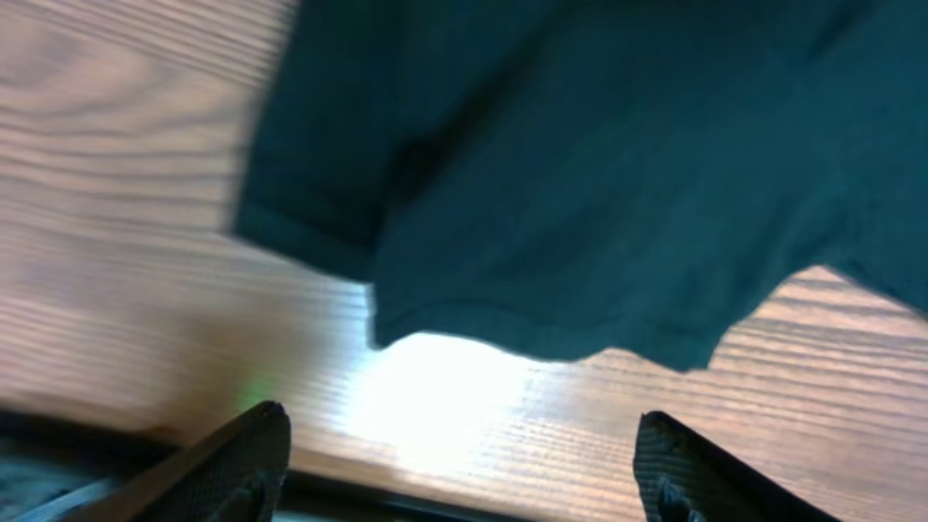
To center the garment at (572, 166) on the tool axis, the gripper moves 37 millimeters right and 31 millimeters up.
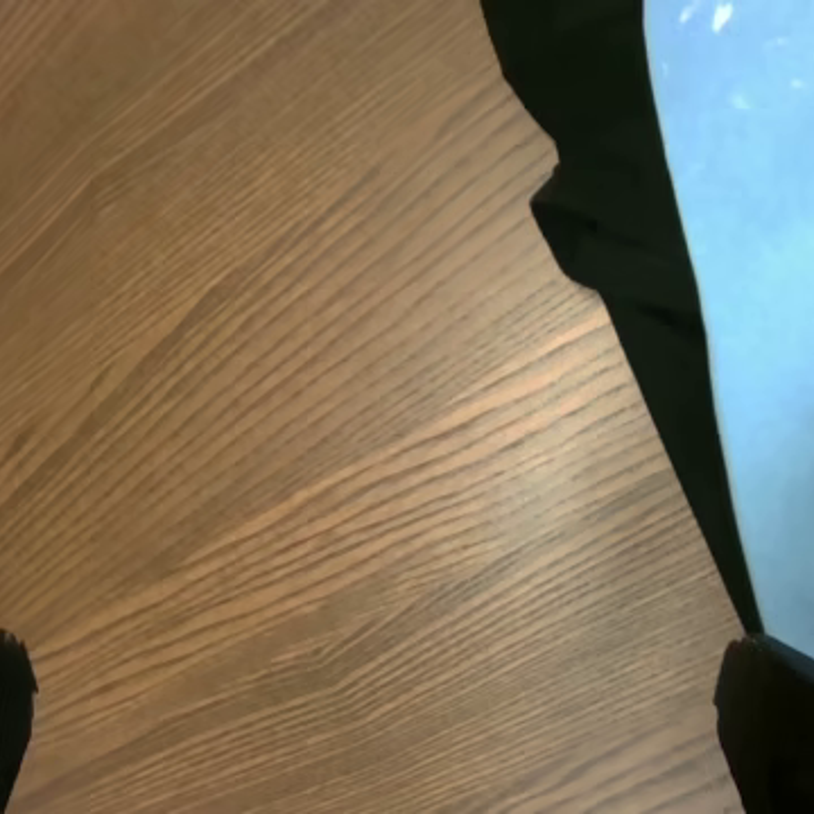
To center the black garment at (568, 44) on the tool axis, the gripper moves 81 millimeters right and 81 millimeters up.
